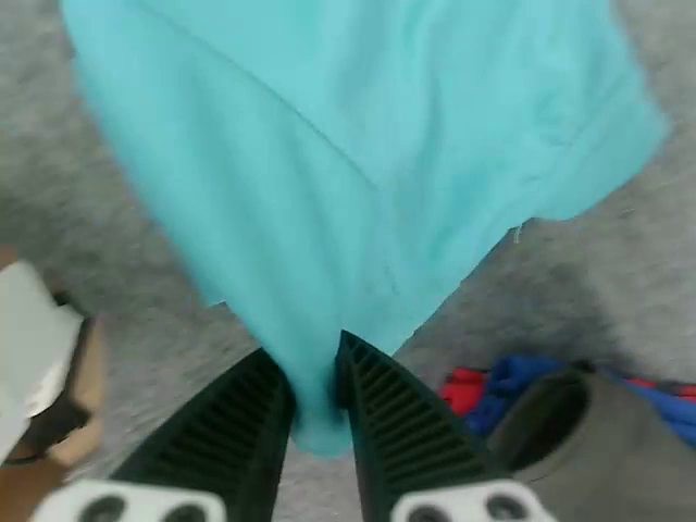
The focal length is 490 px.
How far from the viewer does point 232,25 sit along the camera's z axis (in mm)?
175

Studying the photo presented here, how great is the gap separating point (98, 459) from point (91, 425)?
24 millimetres

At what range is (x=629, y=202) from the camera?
0.236 m

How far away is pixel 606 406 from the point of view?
0.204 metres

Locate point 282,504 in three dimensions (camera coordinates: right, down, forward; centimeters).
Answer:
(-4.6, 14.6, 29.6)

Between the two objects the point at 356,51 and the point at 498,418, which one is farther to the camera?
the point at 498,418

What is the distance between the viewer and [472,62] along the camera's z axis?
193mm

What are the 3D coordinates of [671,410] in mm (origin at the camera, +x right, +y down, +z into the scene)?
(165, 79, 259)

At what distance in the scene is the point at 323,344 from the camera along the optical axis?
0.426ft

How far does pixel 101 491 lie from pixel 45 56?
180mm

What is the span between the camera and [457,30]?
188 mm

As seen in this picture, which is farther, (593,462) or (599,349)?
(599,349)

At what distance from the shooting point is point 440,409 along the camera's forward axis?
0.098 meters

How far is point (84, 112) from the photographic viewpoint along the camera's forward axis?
0.642ft

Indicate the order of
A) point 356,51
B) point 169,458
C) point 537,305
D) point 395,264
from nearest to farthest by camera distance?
point 169,458 < point 356,51 < point 395,264 < point 537,305

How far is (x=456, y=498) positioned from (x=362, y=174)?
0.467 feet

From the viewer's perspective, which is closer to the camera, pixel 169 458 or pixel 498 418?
pixel 169 458

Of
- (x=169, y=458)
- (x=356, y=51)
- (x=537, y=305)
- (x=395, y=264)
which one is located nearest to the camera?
(x=169, y=458)

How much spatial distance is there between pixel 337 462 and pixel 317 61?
21.7 cm

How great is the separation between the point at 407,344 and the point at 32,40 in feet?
0.682

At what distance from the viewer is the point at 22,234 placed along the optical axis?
0.210 meters

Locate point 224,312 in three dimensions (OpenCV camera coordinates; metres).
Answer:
(-0.065, 0.025, 0.238)

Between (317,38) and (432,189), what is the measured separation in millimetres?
74
